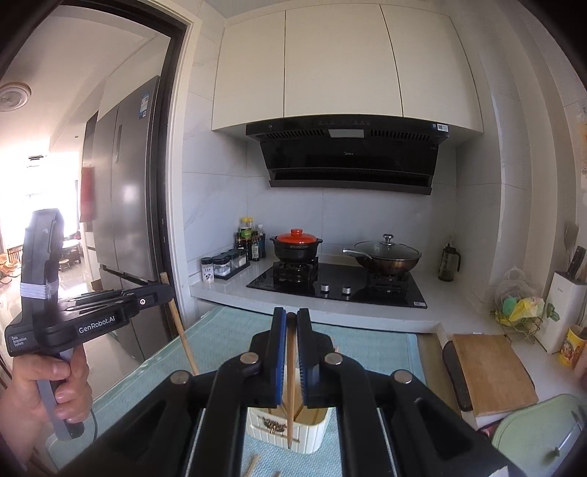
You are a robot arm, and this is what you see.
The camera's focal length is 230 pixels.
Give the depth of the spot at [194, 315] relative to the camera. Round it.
38 inches
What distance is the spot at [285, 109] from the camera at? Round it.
32 inches
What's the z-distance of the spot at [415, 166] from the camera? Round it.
35 inches
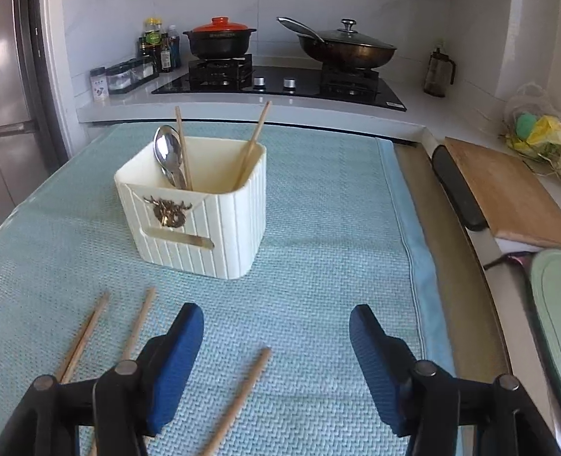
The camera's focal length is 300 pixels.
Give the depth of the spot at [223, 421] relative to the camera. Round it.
9 inches
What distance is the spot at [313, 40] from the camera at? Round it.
29 inches
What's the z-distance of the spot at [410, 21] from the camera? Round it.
36 inches
